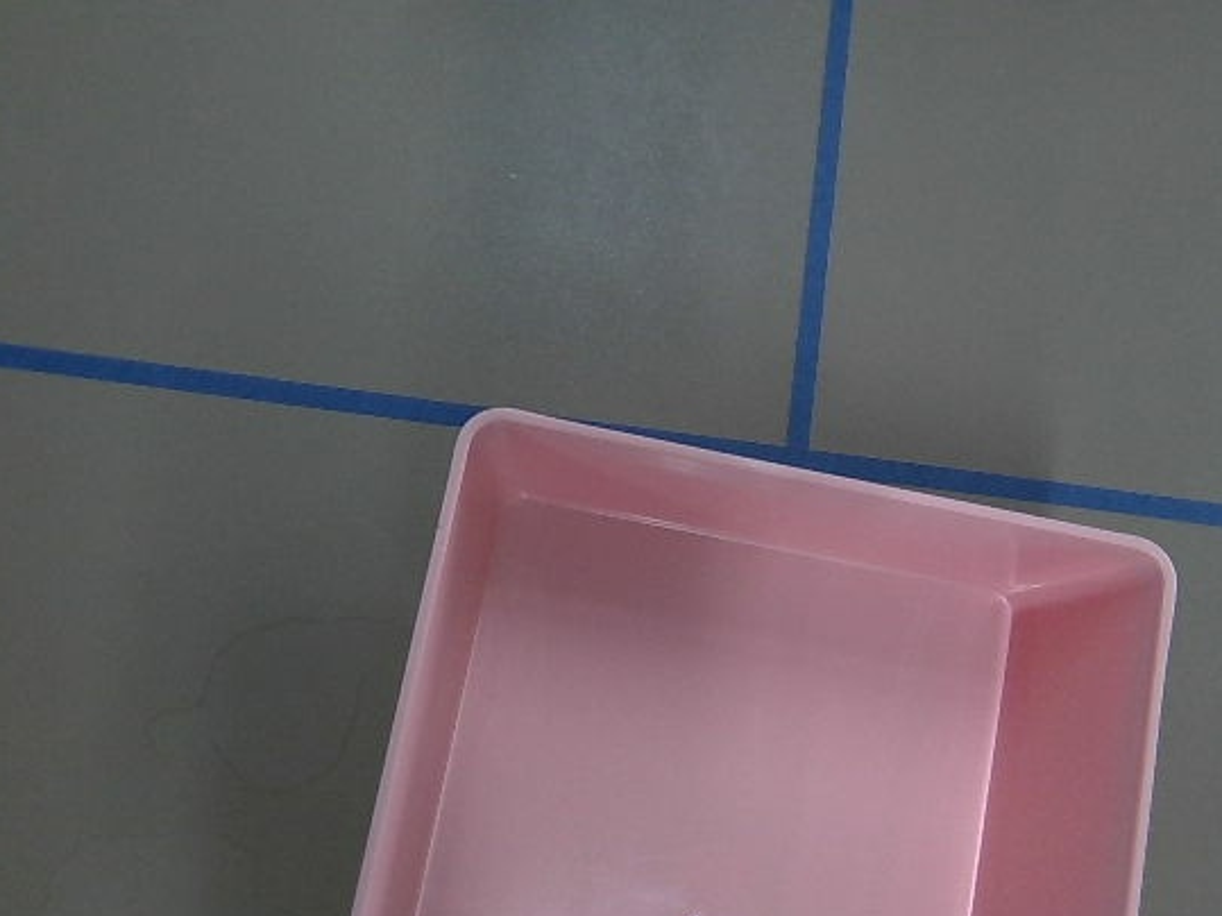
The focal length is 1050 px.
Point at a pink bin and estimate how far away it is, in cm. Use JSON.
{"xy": [767, 787], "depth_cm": 43.5}
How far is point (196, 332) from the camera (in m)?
0.444
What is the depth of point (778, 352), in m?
0.462
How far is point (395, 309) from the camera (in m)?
0.451
